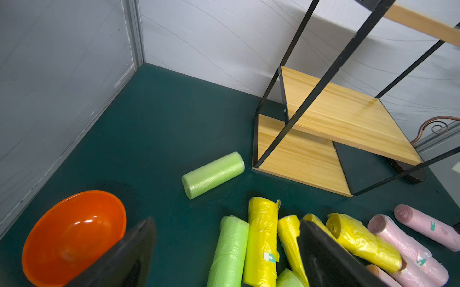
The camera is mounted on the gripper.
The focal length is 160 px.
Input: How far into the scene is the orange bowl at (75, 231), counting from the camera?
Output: 246 millimetres
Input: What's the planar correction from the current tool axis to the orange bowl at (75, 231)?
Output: left: 234 millimetres / down: 141 millimetres
